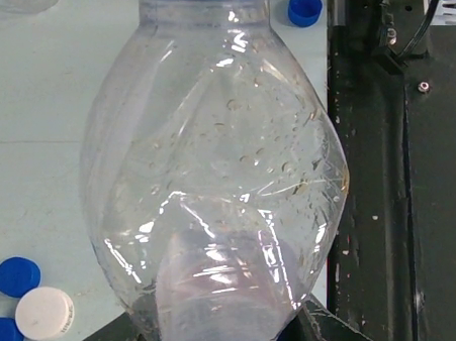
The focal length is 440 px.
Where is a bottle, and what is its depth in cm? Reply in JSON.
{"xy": [214, 169], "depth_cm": 9.2}
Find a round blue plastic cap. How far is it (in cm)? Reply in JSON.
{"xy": [307, 10], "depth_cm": 39.8}
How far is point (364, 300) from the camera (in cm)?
32.9
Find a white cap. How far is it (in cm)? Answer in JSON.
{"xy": [46, 306], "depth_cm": 31.8}
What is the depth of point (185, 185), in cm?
9.0
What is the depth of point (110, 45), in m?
0.392
